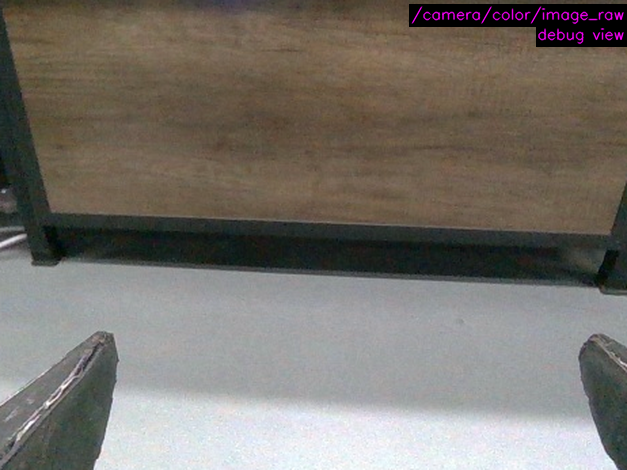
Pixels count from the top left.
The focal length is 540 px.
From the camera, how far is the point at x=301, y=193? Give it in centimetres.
89.3
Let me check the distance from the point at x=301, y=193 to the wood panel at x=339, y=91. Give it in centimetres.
18.2
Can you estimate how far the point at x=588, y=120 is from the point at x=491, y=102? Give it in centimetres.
14.5
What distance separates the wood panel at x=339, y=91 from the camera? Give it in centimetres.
79.5
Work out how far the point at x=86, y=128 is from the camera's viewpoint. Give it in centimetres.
85.6
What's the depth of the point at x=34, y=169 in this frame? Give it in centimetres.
90.6
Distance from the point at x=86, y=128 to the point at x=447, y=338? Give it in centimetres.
65.9
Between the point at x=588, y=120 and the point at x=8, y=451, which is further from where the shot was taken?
point at x=588, y=120
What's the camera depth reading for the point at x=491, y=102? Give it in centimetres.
79.0
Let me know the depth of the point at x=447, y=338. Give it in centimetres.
83.4
